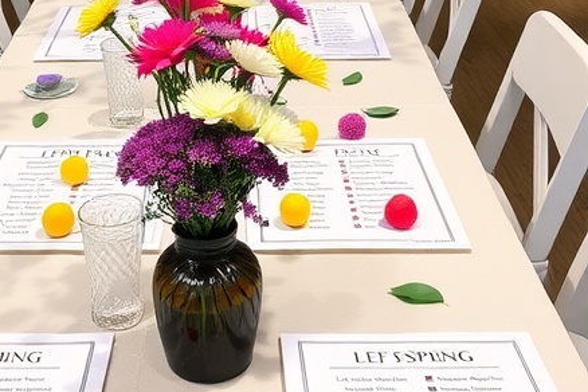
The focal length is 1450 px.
**Report the depth value at the menu card near 31,193.**
2.29 m

**From the viewpoint of this shot, is the dark ceramic vase near 207,306 under 1 m away? Write 1 for yes and 0 for no.**
0

**Looking at this photo, what's the depth of the artificial flower arrangement near 207,93?**
1.69 m

**Less than 0.8 m from the camera: is that where the spot at 11,367 is? Write 1 for yes and 0 for no.**
0

**How far is the water glass near 112,258 from the menu card near 31,193?**
0.41 m

**For the log: distance between the artificial flower arrangement near 207,93 and the dark ceramic vase near 207,306?**
0.29 m

